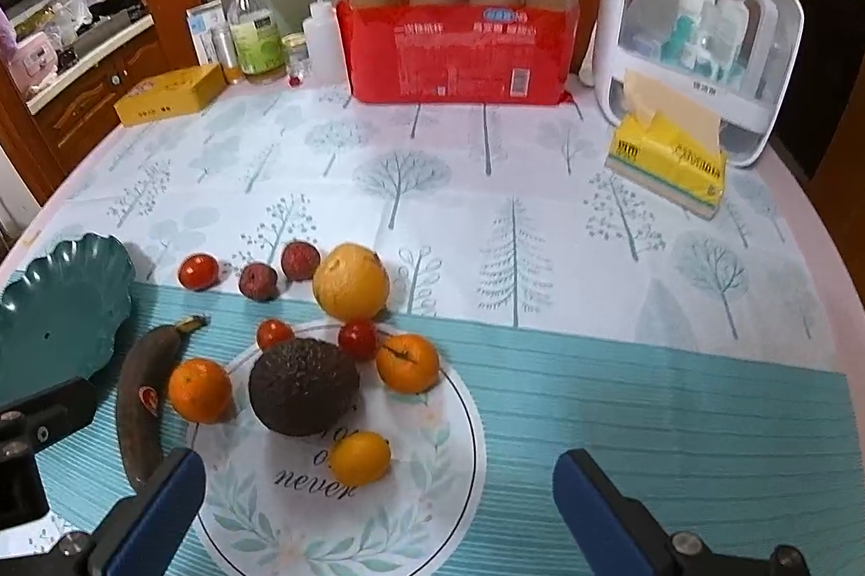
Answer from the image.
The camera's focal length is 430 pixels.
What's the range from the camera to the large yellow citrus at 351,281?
Roughly 28.3 cm.
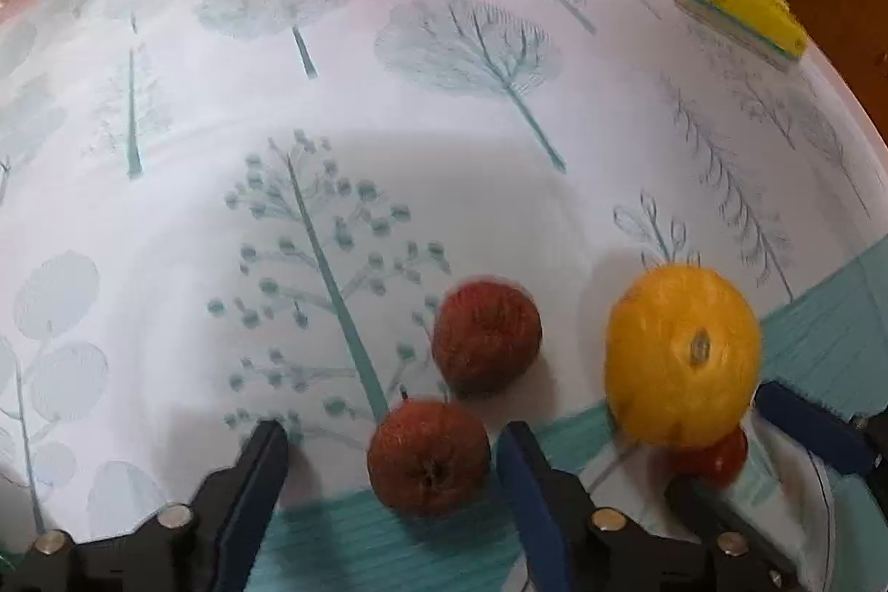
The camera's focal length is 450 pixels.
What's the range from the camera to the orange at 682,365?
Roughly 9.4 cm.
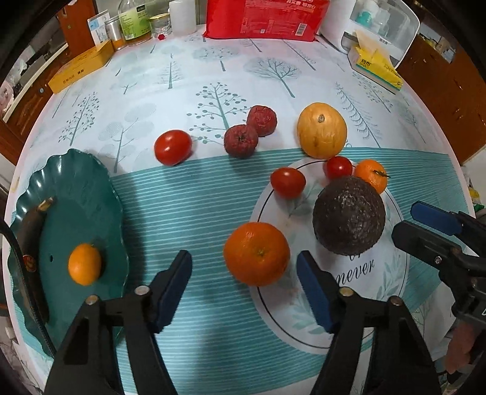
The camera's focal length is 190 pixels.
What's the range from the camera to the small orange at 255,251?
Roughly 11.3 cm.
